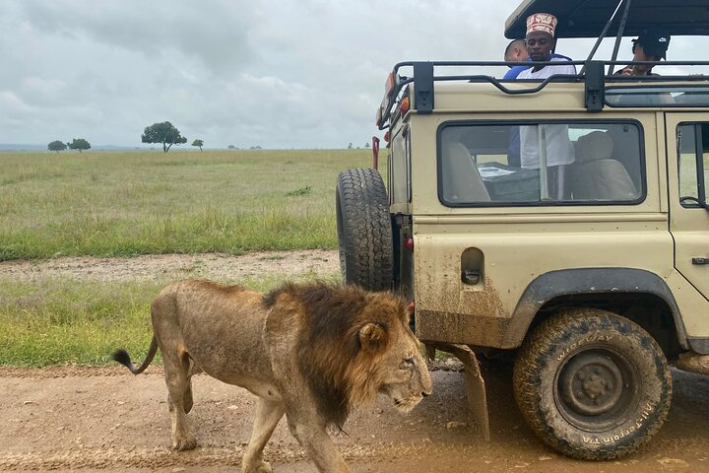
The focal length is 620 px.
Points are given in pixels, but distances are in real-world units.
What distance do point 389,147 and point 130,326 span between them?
10.4ft

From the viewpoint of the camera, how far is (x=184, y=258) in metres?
10.7

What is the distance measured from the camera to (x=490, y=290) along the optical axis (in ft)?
11.6

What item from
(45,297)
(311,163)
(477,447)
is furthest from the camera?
(311,163)

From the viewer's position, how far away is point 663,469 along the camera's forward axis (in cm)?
350

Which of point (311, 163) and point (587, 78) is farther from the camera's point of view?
point (311, 163)

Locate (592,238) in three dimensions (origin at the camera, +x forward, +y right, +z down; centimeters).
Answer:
(356, 136, 1)

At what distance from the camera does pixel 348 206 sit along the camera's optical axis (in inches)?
161

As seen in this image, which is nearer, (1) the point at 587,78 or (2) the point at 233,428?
(1) the point at 587,78

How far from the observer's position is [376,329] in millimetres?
2947

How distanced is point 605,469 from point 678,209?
1557mm

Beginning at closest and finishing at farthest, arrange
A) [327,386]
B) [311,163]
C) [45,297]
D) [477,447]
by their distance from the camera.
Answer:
[327,386] < [477,447] < [45,297] < [311,163]

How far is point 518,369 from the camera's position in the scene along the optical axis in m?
3.67

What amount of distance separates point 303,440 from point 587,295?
6.04ft

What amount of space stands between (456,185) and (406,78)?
29.0 inches

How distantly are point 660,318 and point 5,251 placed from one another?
10.5m

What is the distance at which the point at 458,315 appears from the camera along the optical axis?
3.55 m

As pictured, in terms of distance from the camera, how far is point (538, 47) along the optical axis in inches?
188

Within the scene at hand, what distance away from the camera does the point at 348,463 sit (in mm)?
3674

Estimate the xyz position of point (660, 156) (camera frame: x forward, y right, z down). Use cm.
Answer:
(364, 179, -47)

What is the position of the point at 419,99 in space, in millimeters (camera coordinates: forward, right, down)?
(3594, 379, -794)

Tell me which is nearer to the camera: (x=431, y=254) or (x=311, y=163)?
(x=431, y=254)

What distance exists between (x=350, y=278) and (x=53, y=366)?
9.91 feet
